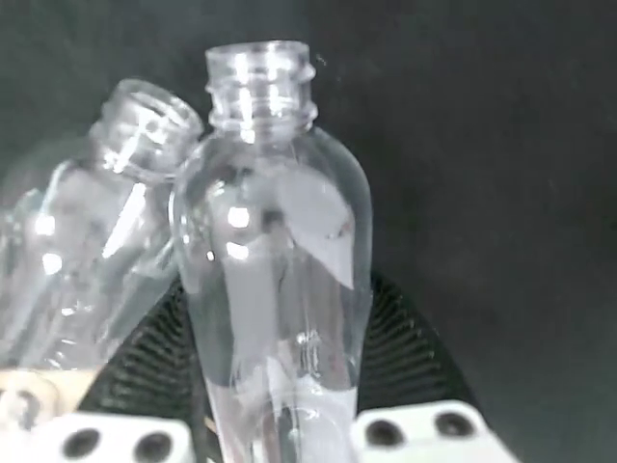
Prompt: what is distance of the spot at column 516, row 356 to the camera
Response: Around 5.8 inches.

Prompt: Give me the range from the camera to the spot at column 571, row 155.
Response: Around 4.5 inches.

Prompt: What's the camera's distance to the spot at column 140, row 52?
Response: Around 4.2 inches.

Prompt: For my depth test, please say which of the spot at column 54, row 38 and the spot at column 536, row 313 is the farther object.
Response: The spot at column 536, row 313.

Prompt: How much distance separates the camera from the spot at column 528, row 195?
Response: Around 4.8 inches.

